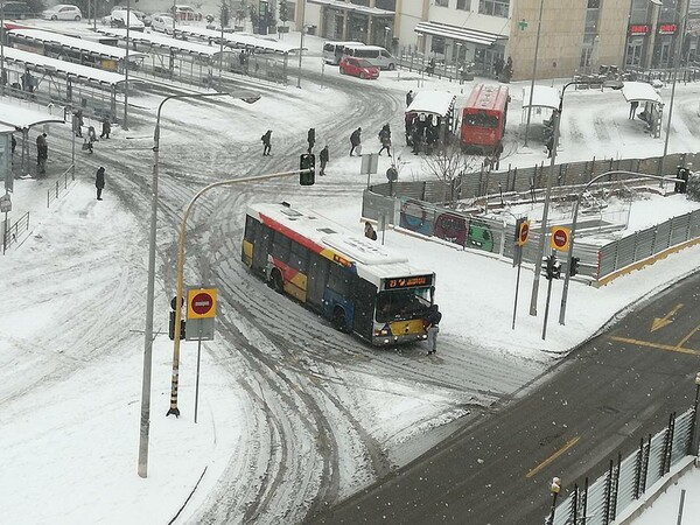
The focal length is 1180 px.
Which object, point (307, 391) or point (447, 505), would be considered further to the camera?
point (307, 391)

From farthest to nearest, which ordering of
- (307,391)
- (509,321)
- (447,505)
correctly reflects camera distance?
(509,321) > (307,391) > (447,505)

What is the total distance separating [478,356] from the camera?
31.5 meters

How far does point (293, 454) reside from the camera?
24859mm

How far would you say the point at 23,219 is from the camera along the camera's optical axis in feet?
132

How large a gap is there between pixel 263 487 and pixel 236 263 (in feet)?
53.0

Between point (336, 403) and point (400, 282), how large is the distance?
175 inches

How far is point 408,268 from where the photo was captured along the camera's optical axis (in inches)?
1233

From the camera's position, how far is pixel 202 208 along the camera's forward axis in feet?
148

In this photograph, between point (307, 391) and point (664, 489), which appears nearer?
point (664, 489)

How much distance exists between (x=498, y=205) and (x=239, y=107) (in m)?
20.8

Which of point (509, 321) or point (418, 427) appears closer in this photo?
point (418, 427)

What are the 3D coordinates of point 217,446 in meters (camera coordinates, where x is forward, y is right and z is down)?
(24.80, -2.79, 3.87)

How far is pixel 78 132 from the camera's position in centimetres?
5209

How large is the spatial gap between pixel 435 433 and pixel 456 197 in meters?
21.8

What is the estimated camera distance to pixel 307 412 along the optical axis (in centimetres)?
2716

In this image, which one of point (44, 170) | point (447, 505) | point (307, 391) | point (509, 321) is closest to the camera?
point (447, 505)

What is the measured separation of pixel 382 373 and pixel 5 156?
2000 cm

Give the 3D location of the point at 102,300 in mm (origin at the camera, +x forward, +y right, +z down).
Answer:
(34000, -7164, 1096)

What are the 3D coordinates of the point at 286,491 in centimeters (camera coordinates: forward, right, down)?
(2308, -125, 450)

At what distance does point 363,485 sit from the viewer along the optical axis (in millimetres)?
23469

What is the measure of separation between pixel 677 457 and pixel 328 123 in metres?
40.4

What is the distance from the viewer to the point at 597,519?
68.1 ft
